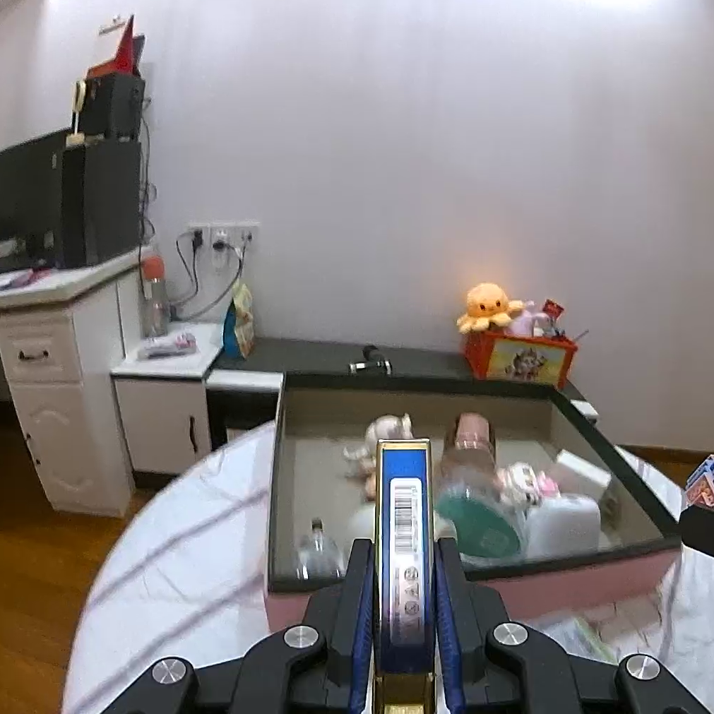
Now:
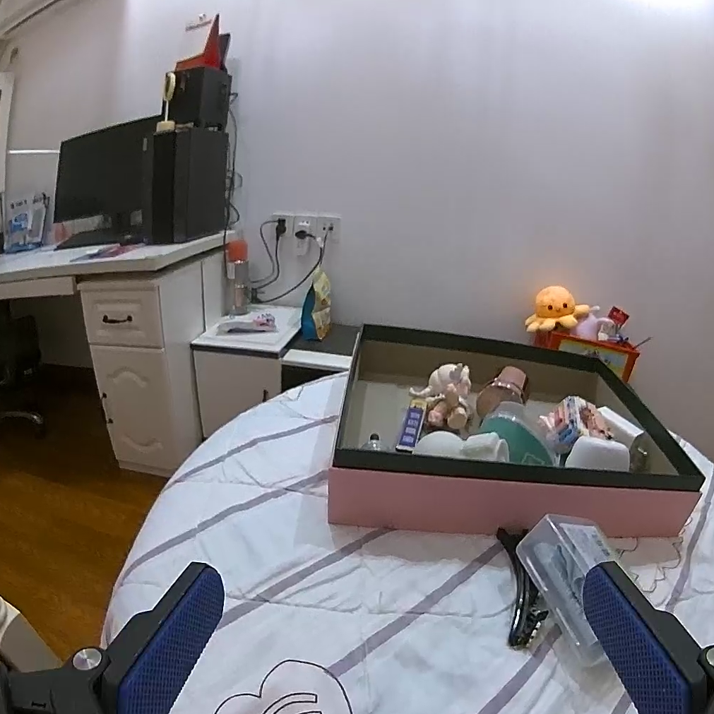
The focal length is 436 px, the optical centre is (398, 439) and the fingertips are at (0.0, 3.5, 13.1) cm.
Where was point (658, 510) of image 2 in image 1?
[636, 576]
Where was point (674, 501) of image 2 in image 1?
[652, 562]
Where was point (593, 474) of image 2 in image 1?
[565, 561]
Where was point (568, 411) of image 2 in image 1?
[526, 477]
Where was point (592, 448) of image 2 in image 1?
[558, 514]
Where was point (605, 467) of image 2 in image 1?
[577, 546]
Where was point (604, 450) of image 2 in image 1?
[573, 514]
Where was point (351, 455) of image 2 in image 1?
[287, 582]
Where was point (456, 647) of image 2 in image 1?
out of view
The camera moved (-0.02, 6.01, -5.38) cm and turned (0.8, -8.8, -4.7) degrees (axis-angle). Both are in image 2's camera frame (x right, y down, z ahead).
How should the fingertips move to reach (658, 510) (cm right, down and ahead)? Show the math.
Same point in image 1: (636, 576)
Lens distortion: too large to triangulate
Depth by eye ~ 28.7 cm
Right of the camera ~ 19.8 cm
Down from the camera ~ 5.4 cm
From the fingertips = (right, down, depth) - fingertips = (19.8, 5.4, 28.7) - (0.0, 3.5, 13.1) = (19.8, 1.9, 15.6) cm
If I closed now, would that point be between the fingertips? no
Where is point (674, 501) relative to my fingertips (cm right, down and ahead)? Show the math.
Same point in image 1: (652, 562)
Lens distortion: too large to triangulate
Depth by eye ~ 28.3 cm
Right of the camera ~ 21.0 cm
Down from the camera ~ 4.7 cm
From the fingertips = (right, down, depth) - fingertips = (21.0, 4.7, 28.3) - (0.0, 3.5, 13.1) = (21.0, 1.2, 15.2) cm
If I closed now, would that point be between the fingertips? no
